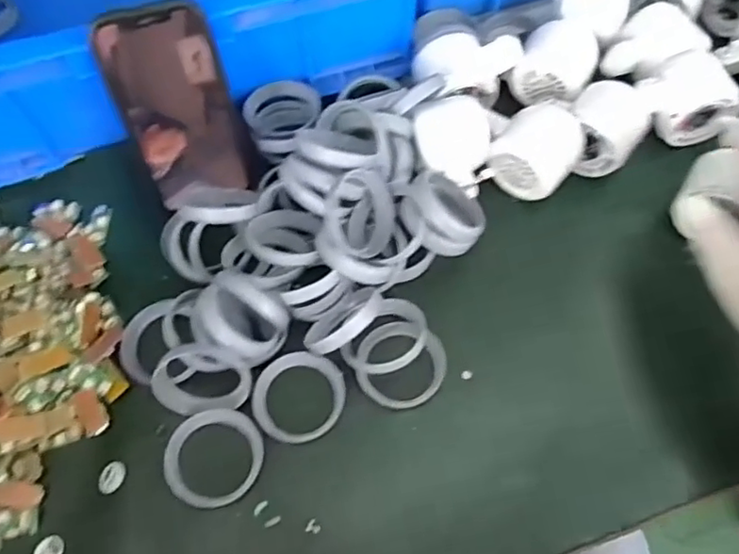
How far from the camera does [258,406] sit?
1.324 ft

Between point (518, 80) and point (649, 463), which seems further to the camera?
point (518, 80)

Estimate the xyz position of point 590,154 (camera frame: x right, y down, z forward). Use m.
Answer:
(0.171, -0.095, 0.469)

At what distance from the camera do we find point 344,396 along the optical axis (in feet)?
1.35

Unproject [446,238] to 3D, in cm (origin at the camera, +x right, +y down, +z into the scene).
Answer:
(5.2, -2.6, 40.8)

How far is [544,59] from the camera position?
0.50 m

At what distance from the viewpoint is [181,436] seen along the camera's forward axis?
0.39 meters

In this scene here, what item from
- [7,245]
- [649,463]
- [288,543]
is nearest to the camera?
[288,543]

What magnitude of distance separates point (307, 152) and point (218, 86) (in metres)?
0.09

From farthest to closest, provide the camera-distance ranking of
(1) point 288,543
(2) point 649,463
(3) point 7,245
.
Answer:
(3) point 7,245 > (2) point 649,463 > (1) point 288,543

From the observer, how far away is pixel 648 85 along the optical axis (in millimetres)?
466

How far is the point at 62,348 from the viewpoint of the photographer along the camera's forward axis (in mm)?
435

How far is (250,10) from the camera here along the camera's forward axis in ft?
1.40

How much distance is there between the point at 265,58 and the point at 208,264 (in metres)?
0.18

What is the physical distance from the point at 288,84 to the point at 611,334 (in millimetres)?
326

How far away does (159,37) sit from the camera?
0.40 m

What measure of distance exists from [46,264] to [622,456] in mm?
436

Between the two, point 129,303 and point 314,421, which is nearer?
point 314,421

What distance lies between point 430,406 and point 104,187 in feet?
1.03

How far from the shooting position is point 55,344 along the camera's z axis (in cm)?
43.2

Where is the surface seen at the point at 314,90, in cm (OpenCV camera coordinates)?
(-4.7, -16.0, 51.9)

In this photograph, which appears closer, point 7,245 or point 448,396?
point 448,396

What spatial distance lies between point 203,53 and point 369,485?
0.31 m
